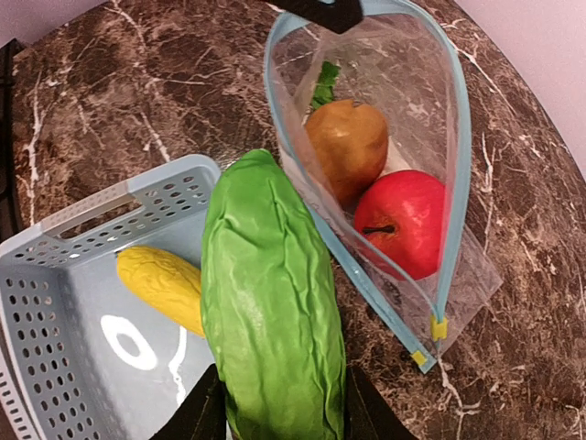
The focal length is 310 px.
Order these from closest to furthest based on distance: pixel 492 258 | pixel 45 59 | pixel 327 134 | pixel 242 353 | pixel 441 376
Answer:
pixel 242 353
pixel 327 134
pixel 441 376
pixel 492 258
pixel 45 59

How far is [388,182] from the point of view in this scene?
0.203 meters

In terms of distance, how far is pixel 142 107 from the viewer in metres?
0.306

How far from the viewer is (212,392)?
0.247ft

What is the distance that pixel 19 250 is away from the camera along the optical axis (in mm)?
185

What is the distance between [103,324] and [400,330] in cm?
27.5

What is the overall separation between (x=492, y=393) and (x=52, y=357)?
43.2 centimetres

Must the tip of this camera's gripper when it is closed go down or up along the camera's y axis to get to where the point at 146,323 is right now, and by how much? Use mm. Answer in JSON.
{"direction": "down", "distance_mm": 39}

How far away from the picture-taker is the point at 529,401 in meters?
0.248

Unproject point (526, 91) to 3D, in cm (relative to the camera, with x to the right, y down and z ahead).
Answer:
(37.2, -19.8, 35.3)

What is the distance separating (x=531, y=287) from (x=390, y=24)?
0.333 m

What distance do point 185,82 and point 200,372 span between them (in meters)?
0.298

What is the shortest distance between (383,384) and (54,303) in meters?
0.317

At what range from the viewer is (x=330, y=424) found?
0.072m

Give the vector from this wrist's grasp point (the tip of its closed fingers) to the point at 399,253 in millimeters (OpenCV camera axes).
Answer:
(73, -31, 98)

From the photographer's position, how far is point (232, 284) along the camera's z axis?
0.236ft

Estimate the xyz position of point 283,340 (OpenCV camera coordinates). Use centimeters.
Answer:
(0.0, 2.8, 7.0)

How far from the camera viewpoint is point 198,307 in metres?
0.214

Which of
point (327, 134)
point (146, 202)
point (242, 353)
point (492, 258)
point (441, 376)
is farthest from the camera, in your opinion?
point (492, 258)

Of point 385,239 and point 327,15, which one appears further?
point 385,239

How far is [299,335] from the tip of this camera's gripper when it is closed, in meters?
0.033

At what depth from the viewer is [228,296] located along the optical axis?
72mm

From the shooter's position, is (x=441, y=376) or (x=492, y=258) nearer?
(x=441, y=376)

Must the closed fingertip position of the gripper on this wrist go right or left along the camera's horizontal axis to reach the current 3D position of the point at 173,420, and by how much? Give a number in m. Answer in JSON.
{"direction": "left", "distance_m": 0.027}

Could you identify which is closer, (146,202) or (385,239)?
(385,239)

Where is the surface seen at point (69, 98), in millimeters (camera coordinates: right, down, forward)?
(-268, -152, 307)

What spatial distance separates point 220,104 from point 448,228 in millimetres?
256
